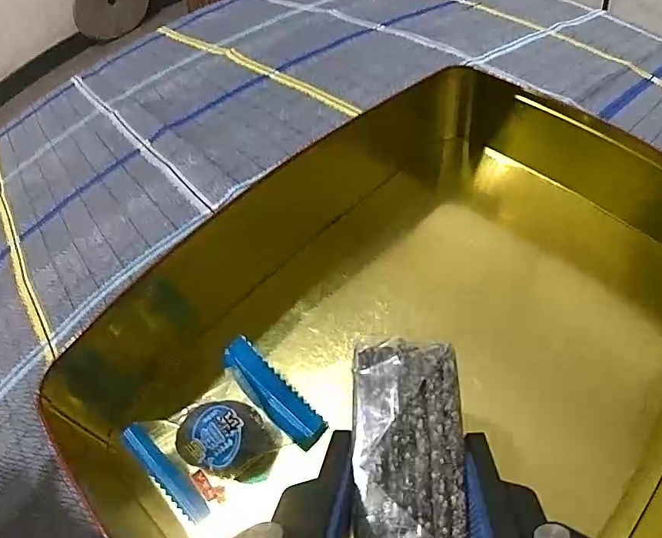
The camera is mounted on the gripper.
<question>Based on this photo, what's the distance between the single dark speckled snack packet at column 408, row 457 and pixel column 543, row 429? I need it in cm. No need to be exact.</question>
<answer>8</answer>
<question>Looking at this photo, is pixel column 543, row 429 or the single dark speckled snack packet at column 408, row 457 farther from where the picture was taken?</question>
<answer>pixel column 543, row 429</answer>
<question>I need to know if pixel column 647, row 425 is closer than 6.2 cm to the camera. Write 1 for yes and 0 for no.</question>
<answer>0</answer>
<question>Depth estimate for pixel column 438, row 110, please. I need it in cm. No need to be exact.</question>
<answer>22</answer>
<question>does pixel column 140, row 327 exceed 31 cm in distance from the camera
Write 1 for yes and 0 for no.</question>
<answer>0</answer>
